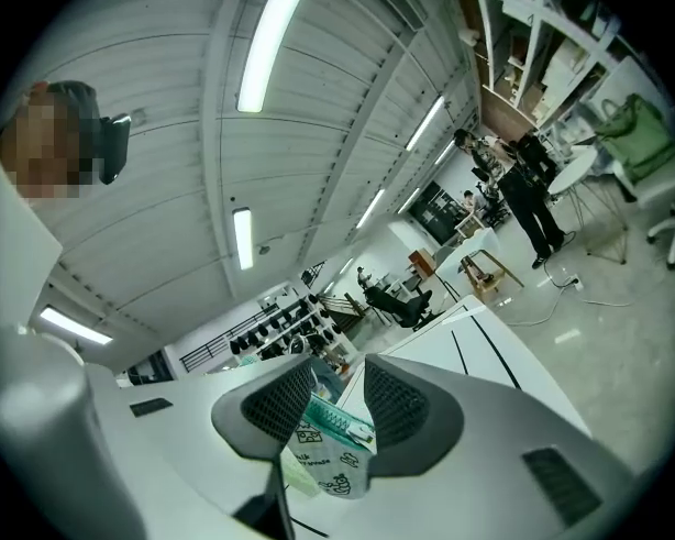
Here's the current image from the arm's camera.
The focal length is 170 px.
the surface at (x=352, y=349) vs the surface at (x=328, y=124) nearer camera = the surface at (x=328, y=124)
z offset the surface at (x=224, y=307) from the surface at (x=261, y=222) = 0.7 metres
more remote of the surface at (x=334, y=132) and the surface at (x=299, y=321) = the surface at (x=299, y=321)
the surface at (x=299, y=321) → the surface at (x=328, y=124) length = 3.3 metres
